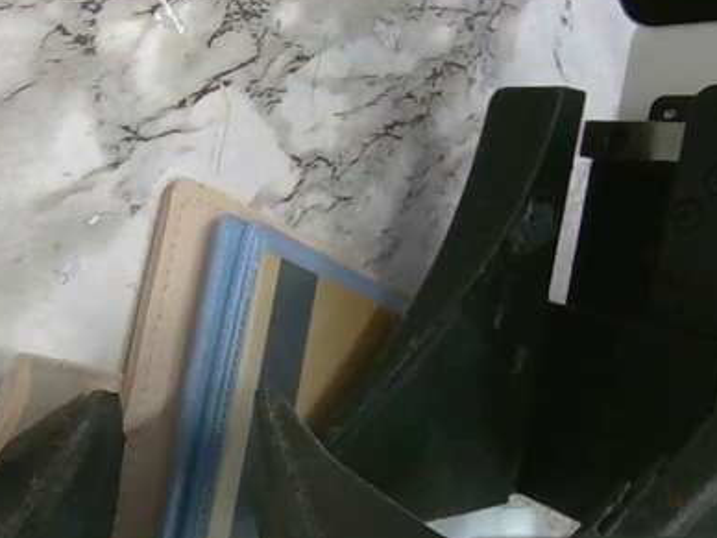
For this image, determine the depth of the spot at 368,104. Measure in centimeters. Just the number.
21
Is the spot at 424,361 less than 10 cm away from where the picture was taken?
no
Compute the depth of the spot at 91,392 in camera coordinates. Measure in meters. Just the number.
0.14
